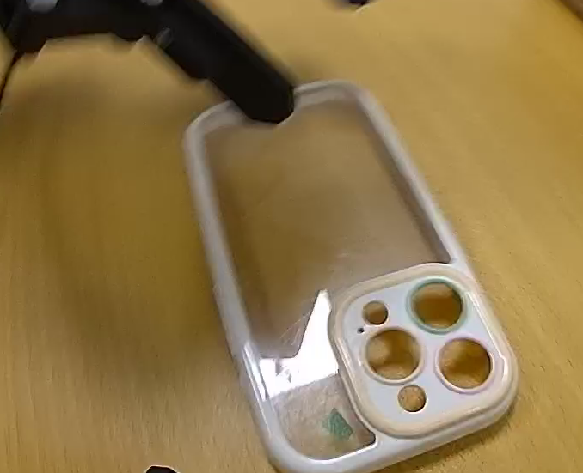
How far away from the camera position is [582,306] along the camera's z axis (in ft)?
0.505

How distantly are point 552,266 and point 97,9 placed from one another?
0.157 meters

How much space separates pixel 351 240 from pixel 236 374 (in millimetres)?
56

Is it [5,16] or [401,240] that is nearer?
[5,16]

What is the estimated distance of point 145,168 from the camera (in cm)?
20.7

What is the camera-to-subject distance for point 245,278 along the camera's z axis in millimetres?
166

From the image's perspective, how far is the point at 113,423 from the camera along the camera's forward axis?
146 millimetres

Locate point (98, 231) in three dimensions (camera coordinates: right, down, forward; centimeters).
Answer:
(-7.3, -0.4, 19.1)

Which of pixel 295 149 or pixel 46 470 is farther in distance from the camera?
pixel 295 149

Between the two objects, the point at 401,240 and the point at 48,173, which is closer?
the point at 401,240

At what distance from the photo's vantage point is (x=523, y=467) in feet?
0.420

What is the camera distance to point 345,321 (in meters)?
0.143

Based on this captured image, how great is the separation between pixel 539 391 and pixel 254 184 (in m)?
0.117

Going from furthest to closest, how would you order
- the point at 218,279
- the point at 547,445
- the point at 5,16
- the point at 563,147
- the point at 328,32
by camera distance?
1. the point at 328,32
2. the point at 563,147
3. the point at 218,279
4. the point at 547,445
5. the point at 5,16

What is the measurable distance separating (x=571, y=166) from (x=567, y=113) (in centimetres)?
3.3

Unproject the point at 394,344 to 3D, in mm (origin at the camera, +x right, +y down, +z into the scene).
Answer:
(28, 30, 141)

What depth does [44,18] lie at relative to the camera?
4.08 inches

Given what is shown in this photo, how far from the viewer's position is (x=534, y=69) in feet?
0.739

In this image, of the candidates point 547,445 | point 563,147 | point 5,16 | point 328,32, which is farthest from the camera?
point 328,32

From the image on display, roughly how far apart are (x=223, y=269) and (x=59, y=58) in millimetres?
192

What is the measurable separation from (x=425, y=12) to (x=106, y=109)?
166 millimetres

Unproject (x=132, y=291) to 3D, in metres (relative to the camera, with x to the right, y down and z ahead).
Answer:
(-0.054, 0.017, 0.173)

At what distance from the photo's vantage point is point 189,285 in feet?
0.563
